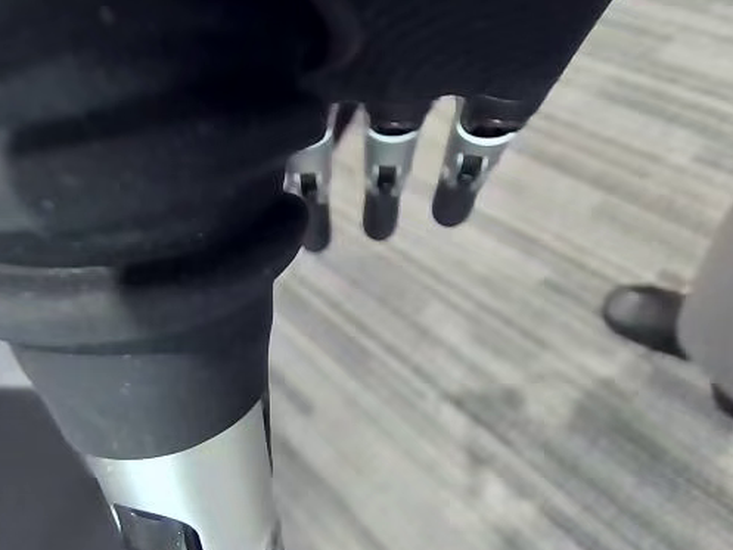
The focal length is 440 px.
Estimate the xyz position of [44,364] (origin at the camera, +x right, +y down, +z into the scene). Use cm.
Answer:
(-4.5, 1.3, 6.0)

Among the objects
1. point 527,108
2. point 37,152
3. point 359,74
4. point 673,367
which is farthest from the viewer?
point 673,367

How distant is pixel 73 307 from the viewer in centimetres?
5.3

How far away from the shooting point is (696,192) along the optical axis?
1.752ft

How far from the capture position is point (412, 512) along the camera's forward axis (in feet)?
1.964

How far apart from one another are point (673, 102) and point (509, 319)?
1.063 feet

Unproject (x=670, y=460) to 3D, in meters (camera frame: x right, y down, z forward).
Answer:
(0.332, 0.204, 0.503)

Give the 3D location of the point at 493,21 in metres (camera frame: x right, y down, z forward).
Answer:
(0.018, -0.037, 0.067)

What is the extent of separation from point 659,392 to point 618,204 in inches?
8.86

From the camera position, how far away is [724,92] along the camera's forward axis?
54.2cm

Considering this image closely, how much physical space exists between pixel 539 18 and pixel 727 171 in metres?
0.599

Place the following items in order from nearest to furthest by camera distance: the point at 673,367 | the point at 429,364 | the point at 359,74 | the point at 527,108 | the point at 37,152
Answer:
the point at 37,152
the point at 359,74
the point at 527,108
the point at 673,367
the point at 429,364

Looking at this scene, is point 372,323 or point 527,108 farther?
point 372,323

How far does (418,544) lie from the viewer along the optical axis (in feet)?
1.929

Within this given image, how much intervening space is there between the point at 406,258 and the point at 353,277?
0.301 ft

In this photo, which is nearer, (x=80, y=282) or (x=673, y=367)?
(x=80, y=282)

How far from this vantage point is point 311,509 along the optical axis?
2.182 ft

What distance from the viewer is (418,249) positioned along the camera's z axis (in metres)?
0.665

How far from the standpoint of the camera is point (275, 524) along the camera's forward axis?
9.1 centimetres

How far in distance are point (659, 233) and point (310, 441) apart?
1.797 ft

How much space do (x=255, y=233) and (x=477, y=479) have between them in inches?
23.47

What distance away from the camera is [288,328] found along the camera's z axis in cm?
74.4

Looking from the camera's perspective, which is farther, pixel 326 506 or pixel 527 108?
pixel 326 506
